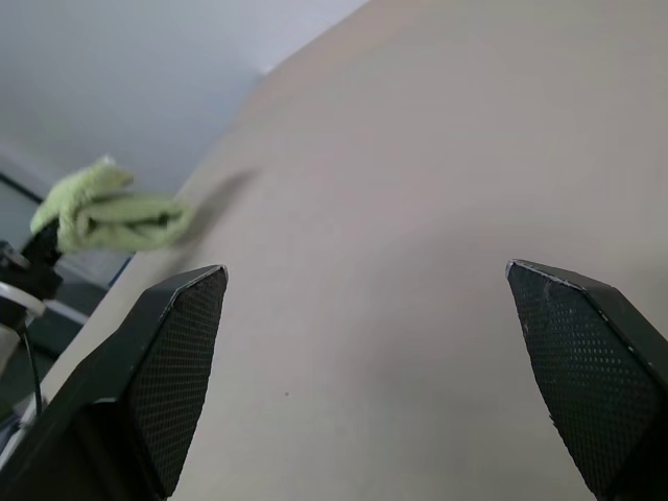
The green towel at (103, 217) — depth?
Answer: 42.0 cm
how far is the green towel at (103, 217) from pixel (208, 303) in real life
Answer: 39.0 cm
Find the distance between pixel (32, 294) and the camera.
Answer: 39.9 cm
